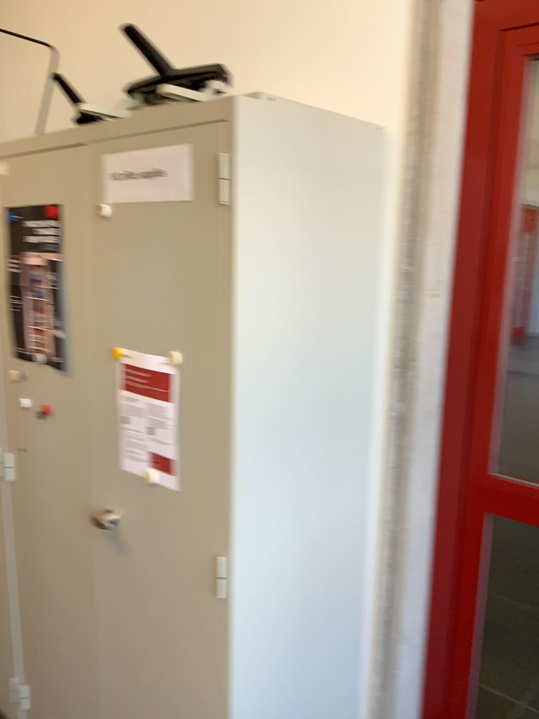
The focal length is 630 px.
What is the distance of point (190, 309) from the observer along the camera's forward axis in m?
1.26

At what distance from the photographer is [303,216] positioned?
1323 mm

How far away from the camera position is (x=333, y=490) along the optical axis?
5.22 feet

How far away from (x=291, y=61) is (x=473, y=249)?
2.28 feet

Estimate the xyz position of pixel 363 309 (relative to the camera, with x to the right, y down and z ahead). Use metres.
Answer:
(0.23, -0.12, 1.56)

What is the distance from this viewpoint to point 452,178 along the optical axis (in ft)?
4.90

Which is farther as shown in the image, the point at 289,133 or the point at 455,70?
the point at 455,70

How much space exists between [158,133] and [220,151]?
0.60ft

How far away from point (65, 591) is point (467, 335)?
1.27 m

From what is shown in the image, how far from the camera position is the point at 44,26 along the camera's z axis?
239cm

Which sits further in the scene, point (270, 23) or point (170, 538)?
point (270, 23)

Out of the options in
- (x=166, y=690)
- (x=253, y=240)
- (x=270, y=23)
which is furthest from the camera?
(x=270, y=23)

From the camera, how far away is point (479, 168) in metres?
1.43

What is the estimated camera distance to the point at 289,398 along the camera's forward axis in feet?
4.59

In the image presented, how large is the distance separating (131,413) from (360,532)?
0.71 m

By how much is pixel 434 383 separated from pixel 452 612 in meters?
0.59

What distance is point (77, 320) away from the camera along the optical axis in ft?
5.03

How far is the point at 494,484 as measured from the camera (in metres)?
1.51

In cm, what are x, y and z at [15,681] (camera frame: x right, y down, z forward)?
(-82, 103, 205)

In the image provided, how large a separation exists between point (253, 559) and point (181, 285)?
0.61m

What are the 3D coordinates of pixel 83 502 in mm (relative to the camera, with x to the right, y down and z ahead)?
(-476, 366, 1630)

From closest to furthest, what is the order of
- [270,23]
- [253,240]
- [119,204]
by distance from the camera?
[253,240]
[119,204]
[270,23]
